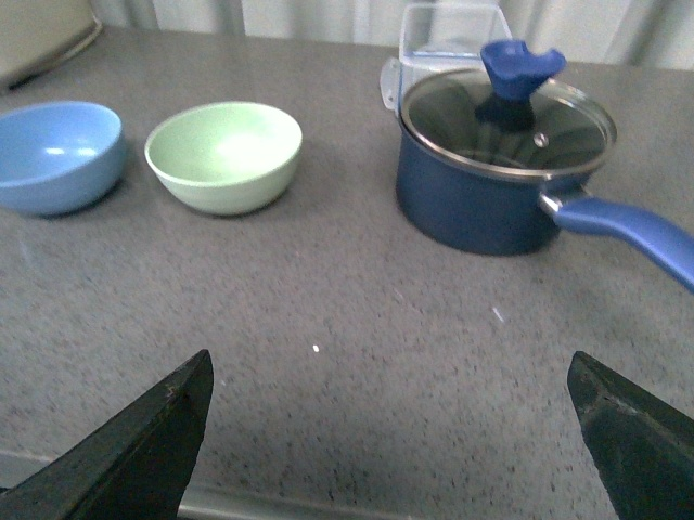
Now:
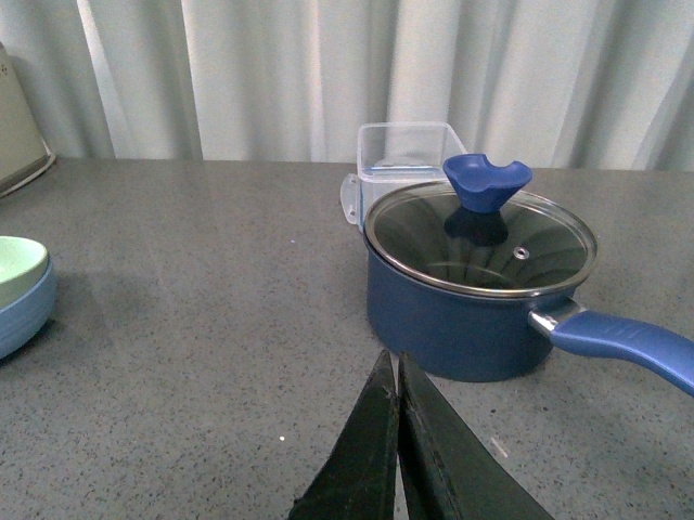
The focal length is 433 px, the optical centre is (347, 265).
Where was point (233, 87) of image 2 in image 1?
out of view
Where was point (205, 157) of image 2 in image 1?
[247, 32]
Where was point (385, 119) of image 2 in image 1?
[433, 1]
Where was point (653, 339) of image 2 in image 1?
[639, 219]
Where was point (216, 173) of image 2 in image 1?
[258, 51]
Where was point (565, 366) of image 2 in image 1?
[567, 250]
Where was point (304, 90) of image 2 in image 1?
out of view
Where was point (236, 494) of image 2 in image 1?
[279, 318]
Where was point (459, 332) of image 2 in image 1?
[474, 207]
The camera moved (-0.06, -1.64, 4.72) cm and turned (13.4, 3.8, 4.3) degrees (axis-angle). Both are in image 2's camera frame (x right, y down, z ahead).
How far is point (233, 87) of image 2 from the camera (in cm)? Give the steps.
Same point in image 1: out of view, so can't triangulate
Depth: about 64.3 cm
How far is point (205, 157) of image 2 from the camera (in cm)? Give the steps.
Same point in image 1: (247, 32)
Lens distortion: small
With the camera's turn undone = (247, 32) rotated by (-13.4, -3.8, -4.3) degrees = (214, 155)
Parallax in x = 214 - 205 = 9 px, too small to triangulate
Depth: about 71.0 cm
